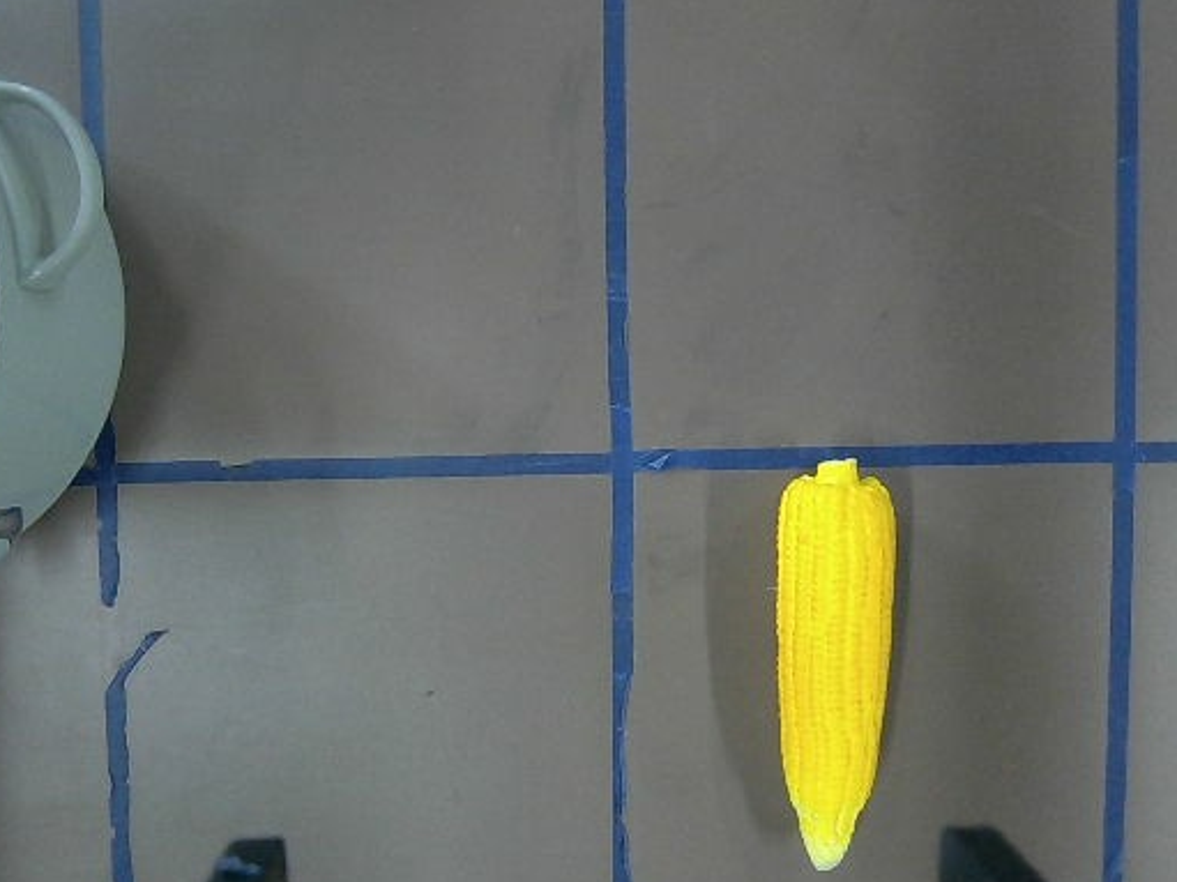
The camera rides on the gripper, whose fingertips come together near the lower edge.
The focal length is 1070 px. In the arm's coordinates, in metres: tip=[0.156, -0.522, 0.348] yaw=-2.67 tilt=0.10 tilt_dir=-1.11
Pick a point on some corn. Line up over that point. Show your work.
Corn: at (837, 521)
Going straight down, the gripper lands at: (560, 592)
Error right in the picture ≈ 0.118 m
Error up in the picture ≈ 0.033 m
Picture right, in the arm's axes = (cos(yaw), sin(yaw)) = (cos(-2.67), sin(-2.67)) = (-0.891, -0.454)
Picture up, in the arm's axes = (-sin(yaw), cos(yaw)) = (0.454, -0.891)
Move = error right × picture right + error up × picture up = 0.118 × (-0.891, -0.454) + 0.033 × (0.454, -0.891) = (-0.090, -0.083) m
Goal = tip + move = (0.156, -0.522) + (-0.090, -0.083) = (0.066, -0.605) m
Length of the move = √((-0.090)² + (-0.083)²) = 0.122 m
Lined up before moving (within 0.02 m)? 0.122 ≥ 0.02, so no
